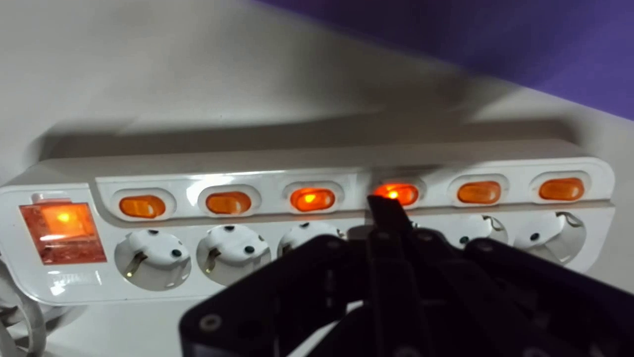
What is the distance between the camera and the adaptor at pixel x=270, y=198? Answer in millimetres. 174 mm
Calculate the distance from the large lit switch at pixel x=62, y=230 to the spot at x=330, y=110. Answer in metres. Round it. 0.15 m
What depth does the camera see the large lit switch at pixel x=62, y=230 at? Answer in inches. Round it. 7 in
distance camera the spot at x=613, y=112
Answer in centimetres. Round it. 21 cm
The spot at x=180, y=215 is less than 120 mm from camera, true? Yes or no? no
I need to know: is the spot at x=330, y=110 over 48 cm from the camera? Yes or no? no
